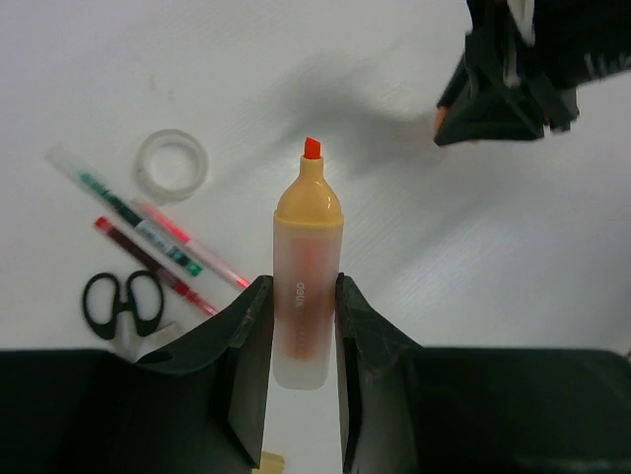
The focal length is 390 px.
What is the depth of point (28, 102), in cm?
27.7
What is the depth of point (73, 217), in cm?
28.5
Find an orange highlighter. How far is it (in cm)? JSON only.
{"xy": [308, 216], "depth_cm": 12.4}
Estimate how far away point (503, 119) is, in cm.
26.1
